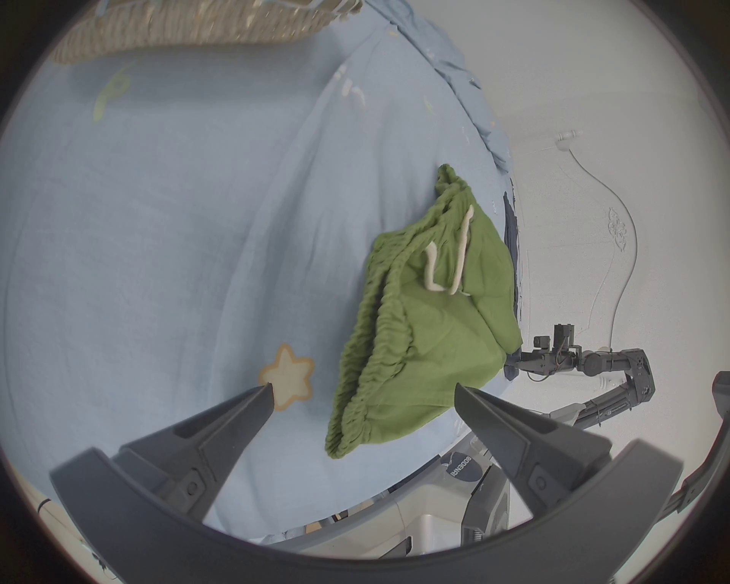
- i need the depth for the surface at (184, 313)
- About 6.9 cm
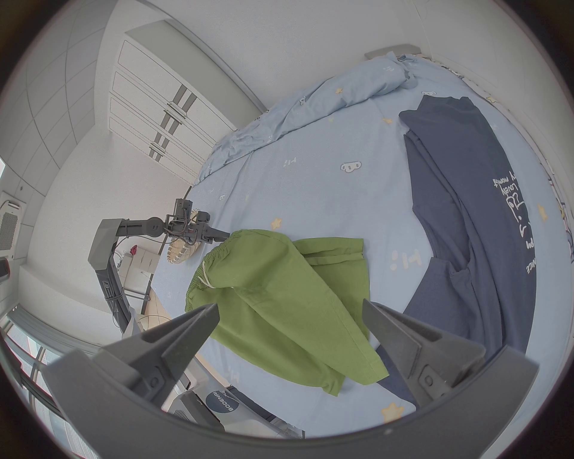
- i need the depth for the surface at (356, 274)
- About 23.5 cm
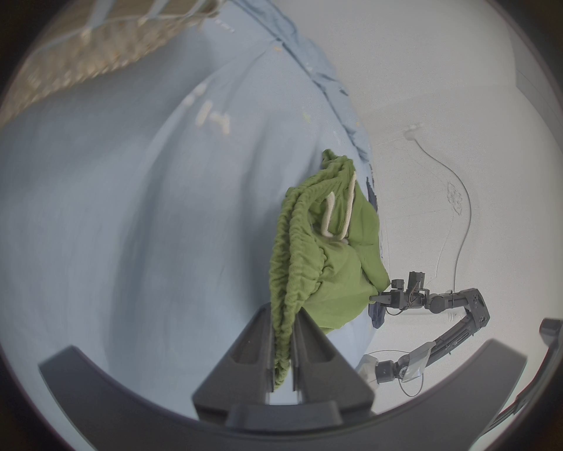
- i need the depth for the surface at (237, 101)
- About 12.2 cm
